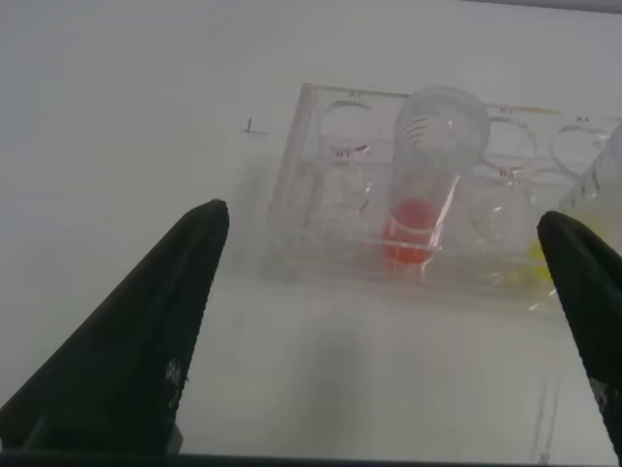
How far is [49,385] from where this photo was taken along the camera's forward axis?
0.07 meters

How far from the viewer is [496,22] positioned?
0.32 metres

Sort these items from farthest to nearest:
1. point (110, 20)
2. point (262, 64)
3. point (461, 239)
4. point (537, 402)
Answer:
point (110, 20) > point (262, 64) > point (461, 239) > point (537, 402)

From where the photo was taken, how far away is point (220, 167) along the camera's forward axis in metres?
0.29

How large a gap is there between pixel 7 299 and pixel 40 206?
0.202 feet

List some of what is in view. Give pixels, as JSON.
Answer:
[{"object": "red-pigment test tube", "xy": [423, 182]}, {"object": "clear tube rack", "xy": [324, 213]}]

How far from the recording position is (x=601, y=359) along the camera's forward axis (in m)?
0.08

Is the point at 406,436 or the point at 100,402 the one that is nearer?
the point at 100,402

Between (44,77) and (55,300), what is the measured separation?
188 mm

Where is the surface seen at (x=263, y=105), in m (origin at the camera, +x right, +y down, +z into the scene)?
(-0.033, -0.091, 0.306)

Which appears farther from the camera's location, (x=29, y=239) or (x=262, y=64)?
(x=262, y=64)

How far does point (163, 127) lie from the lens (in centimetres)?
30.6

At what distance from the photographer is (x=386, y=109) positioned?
0.29 metres

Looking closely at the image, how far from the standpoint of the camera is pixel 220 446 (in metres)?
0.21

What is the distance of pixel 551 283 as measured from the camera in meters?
0.22

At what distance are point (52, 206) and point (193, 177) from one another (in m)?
0.09

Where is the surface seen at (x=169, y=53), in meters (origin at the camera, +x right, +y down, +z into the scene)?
(-0.110, -0.141, 0.340)

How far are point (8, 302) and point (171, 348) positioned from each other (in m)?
0.23
